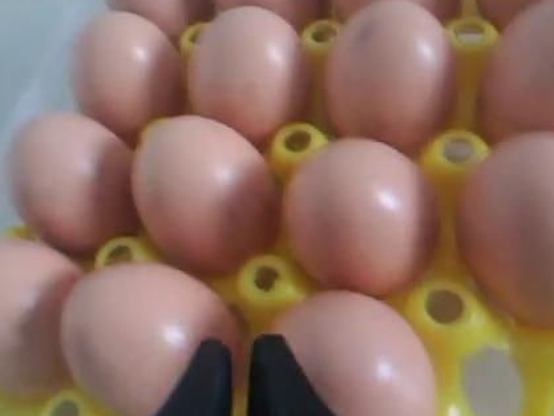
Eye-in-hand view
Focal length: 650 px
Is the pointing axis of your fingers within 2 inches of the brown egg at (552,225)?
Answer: No.
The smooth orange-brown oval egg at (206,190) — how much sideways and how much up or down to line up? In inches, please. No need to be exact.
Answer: 0 left and 1 up
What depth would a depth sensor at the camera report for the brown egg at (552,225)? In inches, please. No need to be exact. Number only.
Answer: 5
